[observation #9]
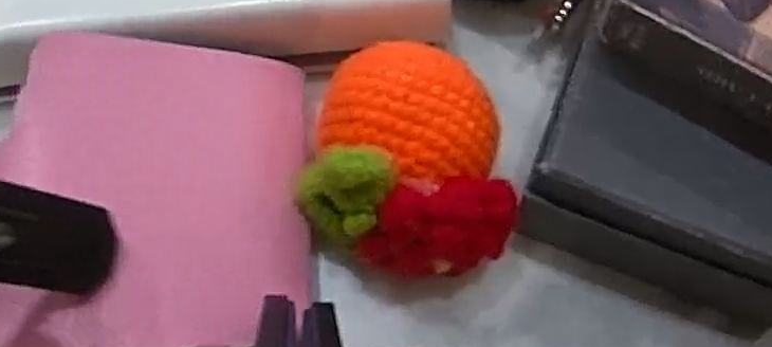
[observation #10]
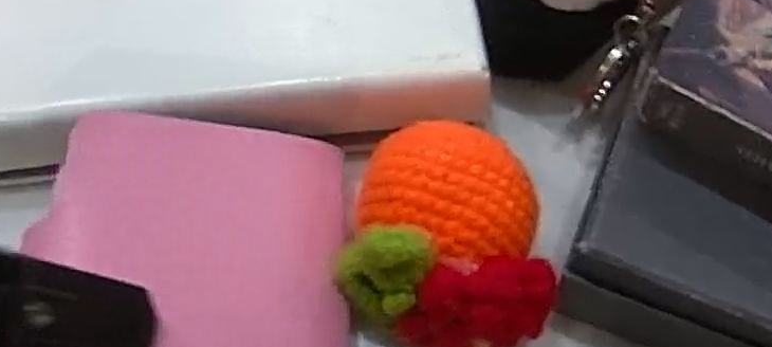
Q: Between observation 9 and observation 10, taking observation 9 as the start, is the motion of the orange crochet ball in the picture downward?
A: yes
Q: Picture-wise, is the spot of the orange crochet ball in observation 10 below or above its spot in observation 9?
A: below
